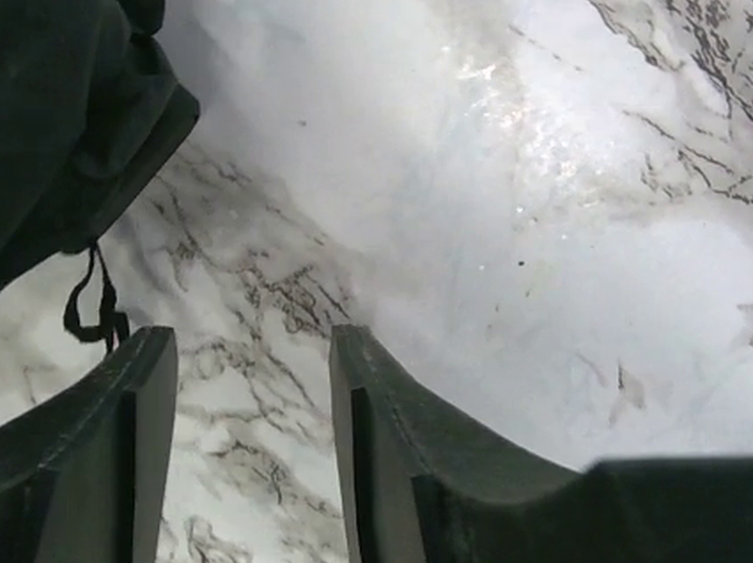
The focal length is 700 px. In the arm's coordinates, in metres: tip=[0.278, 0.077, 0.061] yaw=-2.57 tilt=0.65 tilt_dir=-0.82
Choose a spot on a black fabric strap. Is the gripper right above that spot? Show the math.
Black fabric strap: at (110, 328)
Where the gripper would land: (286, 279)
Gap right in the picture: about -0.054 m
Gap up in the picture: about -0.017 m
Picture right, in the arm's axes = (cos(yaw), sin(yaw)) = (cos(-2.57), sin(-2.57)) = (-0.841, -0.541)
Picture up, in the arm's axes = (-sin(yaw), cos(yaw)) = (0.541, -0.841)
Move = gap right * picture right + gap up * picture up = -0.054 * (-0.841, -0.541) + (-0.017) * (0.541, -0.841) = (0.036, 0.044) m
Target = tip + move = (0.278, 0.077) + (0.036, 0.044) = (0.314, 0.121) m
Distance to move = sqrt(0.036^2 + 0.044^2) = 0.057 m
Lined up (within 0.02 m)? 0.057 >= 0.02, so no
